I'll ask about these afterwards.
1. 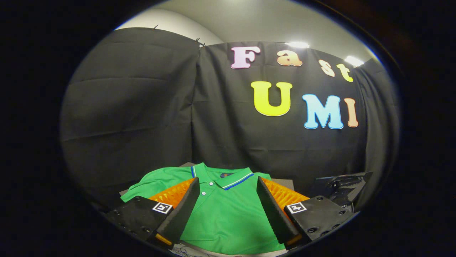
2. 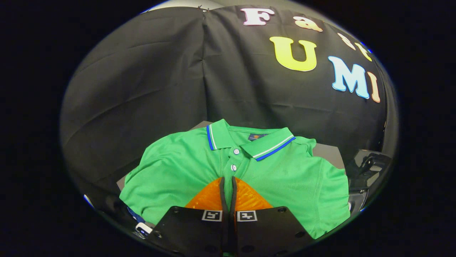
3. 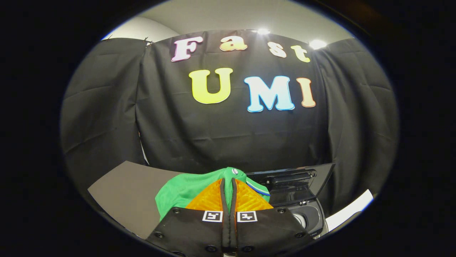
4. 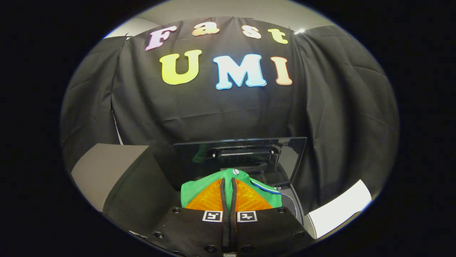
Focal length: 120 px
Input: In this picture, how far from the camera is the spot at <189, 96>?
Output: around 76 centimetres
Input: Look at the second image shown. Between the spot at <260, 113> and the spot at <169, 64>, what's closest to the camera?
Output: the spot at <169, 64>
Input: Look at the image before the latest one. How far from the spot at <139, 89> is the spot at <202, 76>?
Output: around 53 centimetres
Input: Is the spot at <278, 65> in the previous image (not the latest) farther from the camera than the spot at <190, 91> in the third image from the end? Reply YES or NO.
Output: YES
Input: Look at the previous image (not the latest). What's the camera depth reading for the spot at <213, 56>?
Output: around 75 centimetres
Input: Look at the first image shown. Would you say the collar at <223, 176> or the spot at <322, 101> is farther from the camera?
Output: the spot at <322, 101>
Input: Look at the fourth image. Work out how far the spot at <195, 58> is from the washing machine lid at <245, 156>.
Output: around 86 centimetres
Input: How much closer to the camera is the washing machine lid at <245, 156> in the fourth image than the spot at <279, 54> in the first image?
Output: 48 centimetres
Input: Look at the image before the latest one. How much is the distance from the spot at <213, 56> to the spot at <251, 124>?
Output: around 72 centimetres
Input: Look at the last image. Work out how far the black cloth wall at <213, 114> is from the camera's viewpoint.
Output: around 82 centimetres
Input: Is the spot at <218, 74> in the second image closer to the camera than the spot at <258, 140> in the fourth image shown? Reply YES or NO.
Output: NO
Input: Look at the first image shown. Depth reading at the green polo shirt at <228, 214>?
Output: around 16 centimetres
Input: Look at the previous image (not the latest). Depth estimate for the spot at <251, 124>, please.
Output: around 85 centimetres
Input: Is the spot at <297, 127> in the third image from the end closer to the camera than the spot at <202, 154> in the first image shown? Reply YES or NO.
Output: YES
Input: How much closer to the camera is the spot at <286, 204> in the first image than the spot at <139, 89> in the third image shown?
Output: 57 centimetres
